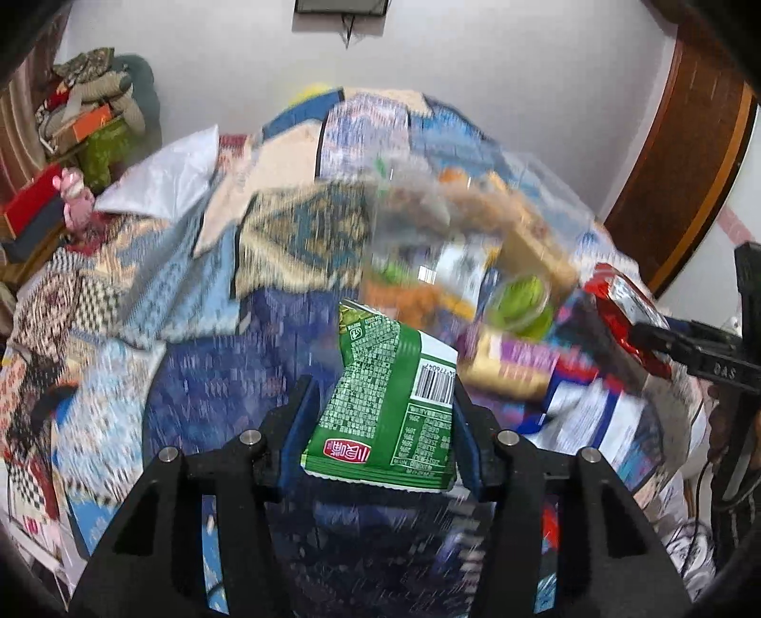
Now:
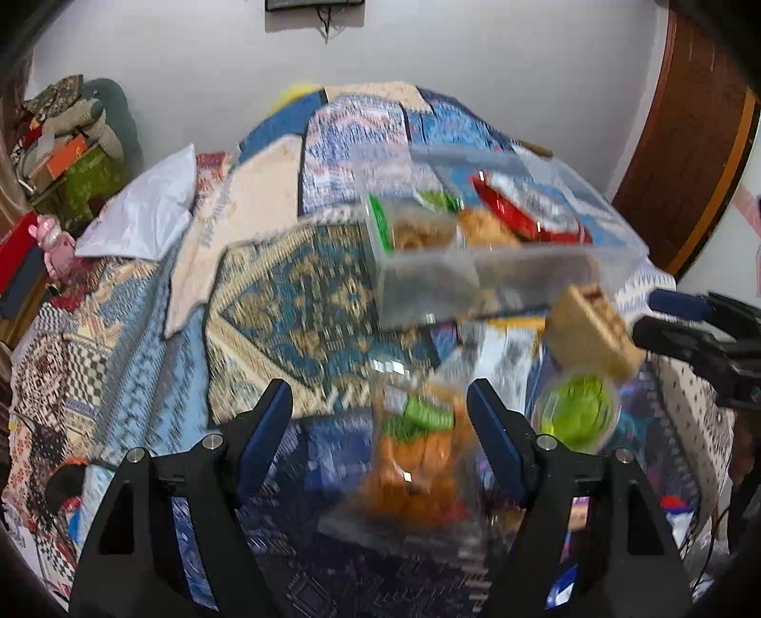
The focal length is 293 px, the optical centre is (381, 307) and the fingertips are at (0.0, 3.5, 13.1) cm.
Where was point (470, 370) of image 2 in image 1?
[433, 267]
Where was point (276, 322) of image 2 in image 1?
[295, 234]
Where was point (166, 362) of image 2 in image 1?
[193, 270]
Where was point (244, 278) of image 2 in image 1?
[271, 209]
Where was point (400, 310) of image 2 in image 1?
[388, 235]
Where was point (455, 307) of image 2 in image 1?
[429, 235]
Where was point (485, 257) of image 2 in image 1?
[457, 207]
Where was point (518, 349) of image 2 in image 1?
[473, 260]
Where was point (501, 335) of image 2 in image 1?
[459, 249]
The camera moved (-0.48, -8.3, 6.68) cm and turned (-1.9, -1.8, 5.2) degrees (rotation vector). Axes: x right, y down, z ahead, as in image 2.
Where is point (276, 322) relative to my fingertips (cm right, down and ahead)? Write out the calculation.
In image 1: (295, 234)
Lens distortion: small
Without the rotation = (295, 234) rotated by (1.9, 1.8, -5.2) degrees = (298, 232)
Disparity in y = 232 − 322 = -90 px
Pixels from centre = 232 − 307 = -75 px
Depth = (focal length × move down − pixels from centre × move ahead) / disparity = (293 × (-8.3) − (-75) × 6.68) / (-90) = (-2431.9 − (-501)) / (-90) = -1930.9 / (-90) = 21.5 cm
Right of the camera ≈ -8.0 cm
Down from the camera ≈ 1.1 cm
Offset = (right, down, depth) − fingertips = (-8.0, 1.1, 21.5) − (0.0, 3.5, 13.1) = (-8.0, -2.4, 8.4) cm
Is that point where the fingertips would close? no
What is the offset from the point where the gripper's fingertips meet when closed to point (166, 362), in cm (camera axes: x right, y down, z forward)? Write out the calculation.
In image 1: (193, 270)
Lens distortion: too large to triangulate
Depth by eye ≈ 21.1 cm
Right of the camera ≈ -19.6 cm
Down from the camera ≈ 5.1 cm
Offset = (right, down, depth) − fingertips = (-19.6, 5.1, 21.1) − (0.0, 3.5, 13.1) = (-19.6, 1.6, 8.0) cm
Is that point where the fingertips would close? no
